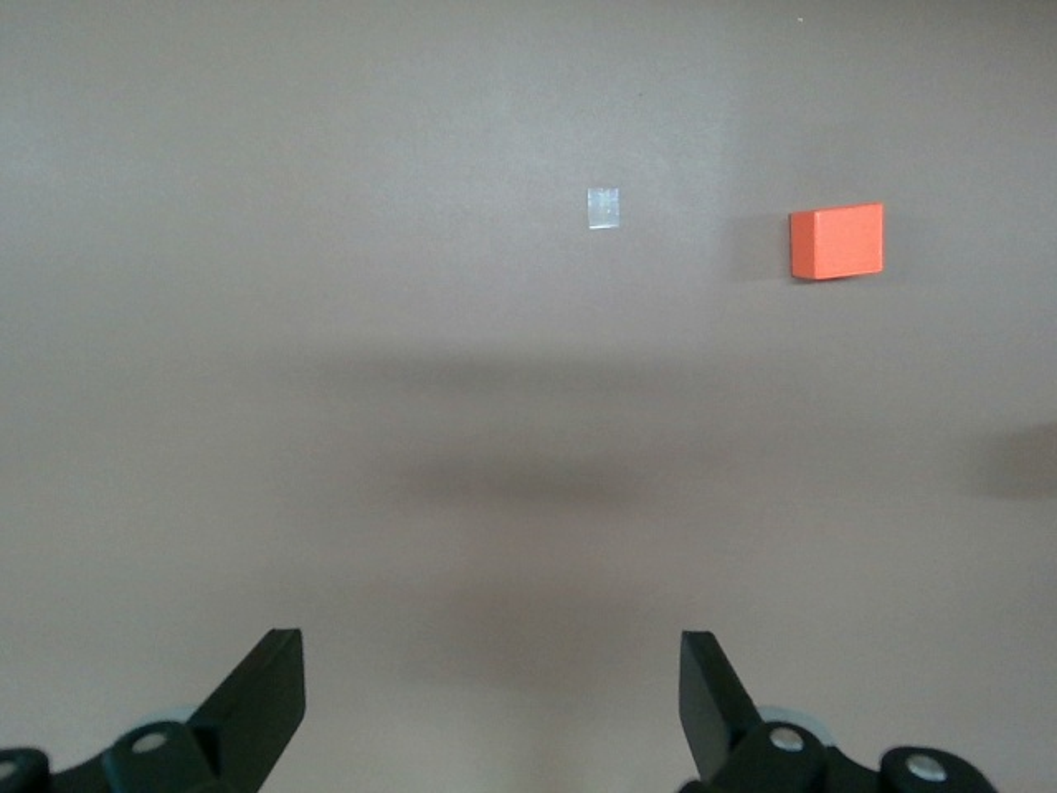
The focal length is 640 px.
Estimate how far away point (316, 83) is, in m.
0.484
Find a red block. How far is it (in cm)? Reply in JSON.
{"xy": [838, 240], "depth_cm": 45.9}
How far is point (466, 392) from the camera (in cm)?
53.8
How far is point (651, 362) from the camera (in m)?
0.529
